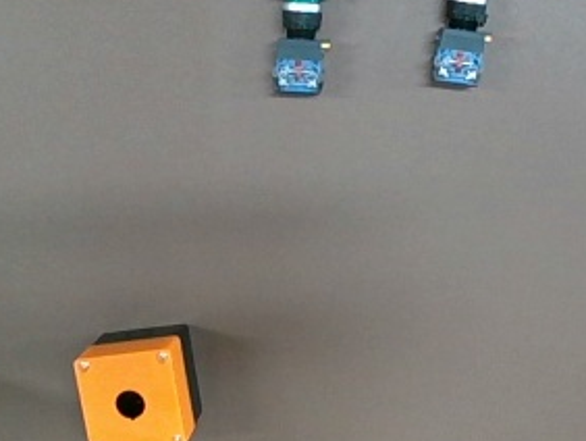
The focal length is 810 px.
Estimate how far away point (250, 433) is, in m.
0.66
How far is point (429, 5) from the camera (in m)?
0.61
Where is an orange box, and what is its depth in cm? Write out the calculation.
Location: (138, 394)
Edge pixels: (81, 402), (196, 383)
Apparent size = √((196 - 81)² + (402 - 383)²) = 117 px
Actual size ≈ 8.5 cm
Depth = focal length · actual size / apparent size = 810 · 8.5 / 117 = 58.8 cm
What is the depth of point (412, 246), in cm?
64.0
